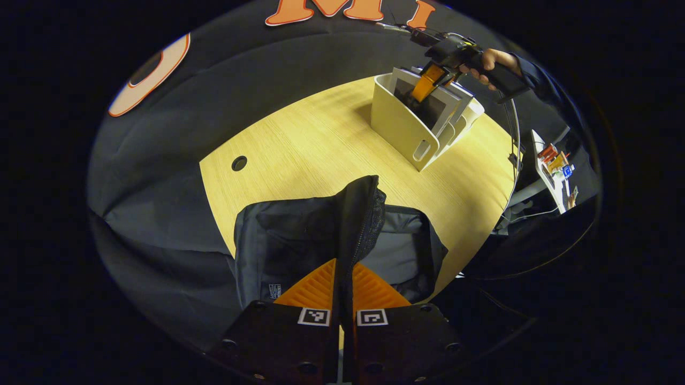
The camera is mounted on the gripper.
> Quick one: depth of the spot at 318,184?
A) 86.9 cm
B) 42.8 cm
B
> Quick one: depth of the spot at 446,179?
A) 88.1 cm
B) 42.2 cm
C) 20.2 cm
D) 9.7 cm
B
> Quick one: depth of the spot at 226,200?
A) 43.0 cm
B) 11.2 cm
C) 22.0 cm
A
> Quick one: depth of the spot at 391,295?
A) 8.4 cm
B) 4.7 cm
A
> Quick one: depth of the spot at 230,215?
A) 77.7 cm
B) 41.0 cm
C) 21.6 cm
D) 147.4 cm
B
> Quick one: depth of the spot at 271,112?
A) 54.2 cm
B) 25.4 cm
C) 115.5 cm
A
